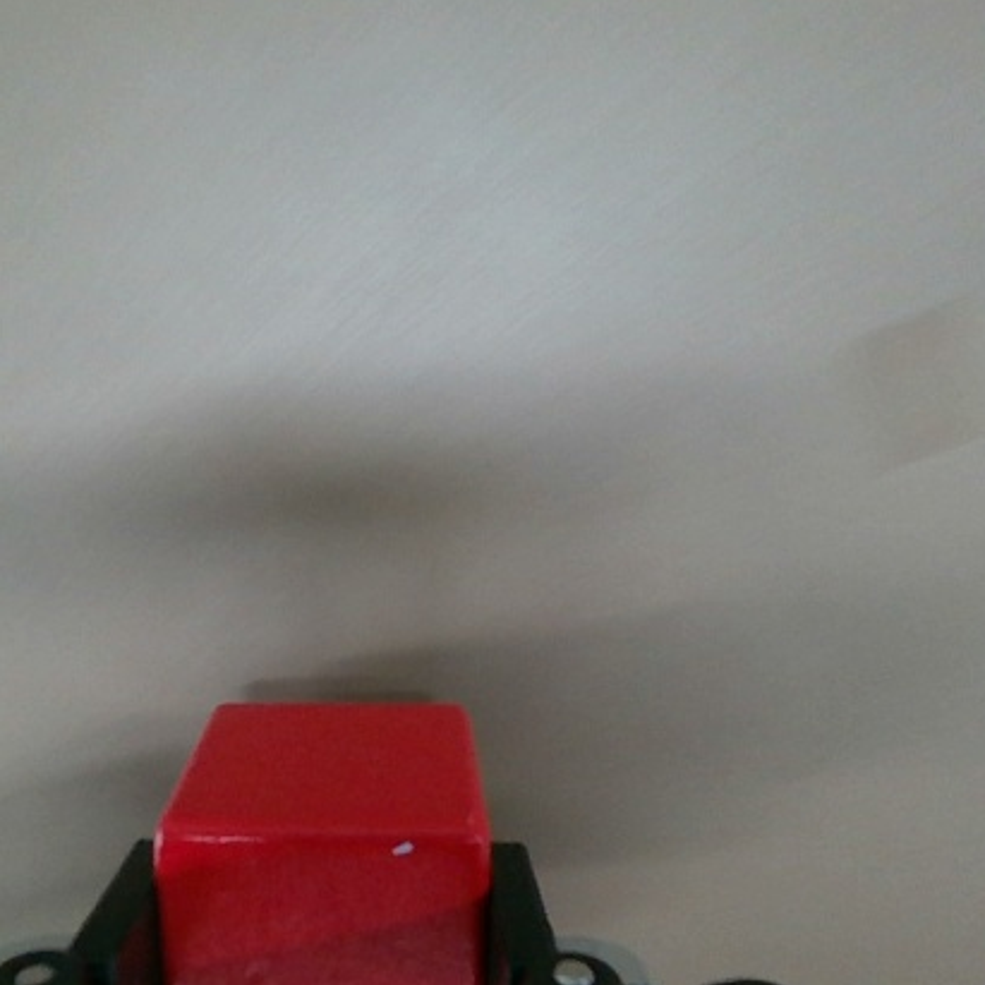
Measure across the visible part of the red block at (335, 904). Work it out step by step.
True size ≈ 4.8 cm
Edges: (161, 904), (482, 904)
Size in pixels = 482 - 161 = 321 px
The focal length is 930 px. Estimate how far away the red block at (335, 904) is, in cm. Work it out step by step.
Depth = focal length · true size / size in pixels = 930 · 4.8 / 321 = 13.9 cm
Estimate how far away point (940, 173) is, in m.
0.189
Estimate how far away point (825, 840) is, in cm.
21.3
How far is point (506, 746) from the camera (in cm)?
20.8
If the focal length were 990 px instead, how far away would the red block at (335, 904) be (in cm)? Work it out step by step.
Depth = focal length · true size / size in pixels = 990 · 4.8 / 321 = 14.8 cm
